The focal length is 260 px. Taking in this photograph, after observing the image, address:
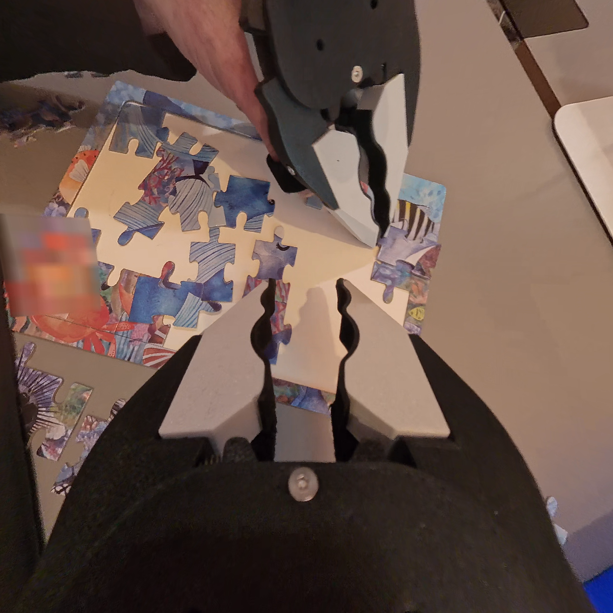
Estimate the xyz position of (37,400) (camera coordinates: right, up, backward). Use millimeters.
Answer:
(-178, -62, -170)

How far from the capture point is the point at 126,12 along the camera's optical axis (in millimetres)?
138

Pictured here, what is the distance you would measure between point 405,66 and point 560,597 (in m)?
0.198

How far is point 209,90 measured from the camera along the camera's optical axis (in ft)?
0.760

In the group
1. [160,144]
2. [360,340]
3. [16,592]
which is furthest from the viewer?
[160,144]

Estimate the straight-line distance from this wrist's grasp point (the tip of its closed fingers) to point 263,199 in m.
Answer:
0.103

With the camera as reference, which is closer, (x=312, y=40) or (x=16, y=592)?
(x=312, y=40)

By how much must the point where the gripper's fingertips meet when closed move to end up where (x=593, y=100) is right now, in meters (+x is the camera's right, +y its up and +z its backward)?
(0.299, 0.200, -0.116)

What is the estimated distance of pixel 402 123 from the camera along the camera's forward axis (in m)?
0.154

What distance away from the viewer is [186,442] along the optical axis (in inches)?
2.35

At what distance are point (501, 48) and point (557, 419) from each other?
371 mm

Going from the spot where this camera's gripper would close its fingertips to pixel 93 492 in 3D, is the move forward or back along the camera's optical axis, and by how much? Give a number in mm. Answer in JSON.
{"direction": "back", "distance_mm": 101}

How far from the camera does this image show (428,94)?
9.96 inches

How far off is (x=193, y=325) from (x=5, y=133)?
215 mm

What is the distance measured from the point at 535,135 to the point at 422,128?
119 millimetres

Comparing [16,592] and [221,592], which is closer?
[221,592]

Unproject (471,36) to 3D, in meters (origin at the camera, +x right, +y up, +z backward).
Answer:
(0.175, 0.287, -0.273)

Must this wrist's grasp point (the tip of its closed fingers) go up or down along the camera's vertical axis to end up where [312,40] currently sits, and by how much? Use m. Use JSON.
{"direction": "up", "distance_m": 0.093}

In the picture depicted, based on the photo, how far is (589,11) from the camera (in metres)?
0.300

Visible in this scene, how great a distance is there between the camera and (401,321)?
0.676 feet

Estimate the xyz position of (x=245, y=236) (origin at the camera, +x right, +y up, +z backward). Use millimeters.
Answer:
(-49, 56, -207)

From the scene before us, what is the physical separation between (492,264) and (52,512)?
1.195ft

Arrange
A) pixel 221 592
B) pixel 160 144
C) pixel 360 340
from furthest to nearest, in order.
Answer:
pixel 160 144
pixel 360 340
pixel 221 592

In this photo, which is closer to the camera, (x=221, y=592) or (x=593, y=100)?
(x=221, y=592)

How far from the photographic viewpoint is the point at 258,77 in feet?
0.392

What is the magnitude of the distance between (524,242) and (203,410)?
0.949 ft

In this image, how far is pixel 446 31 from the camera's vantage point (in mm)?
271
